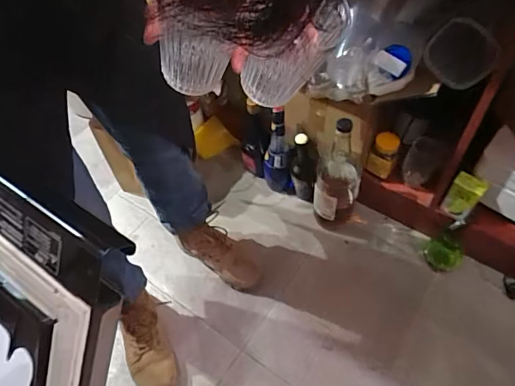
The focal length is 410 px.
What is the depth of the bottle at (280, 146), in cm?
105.7
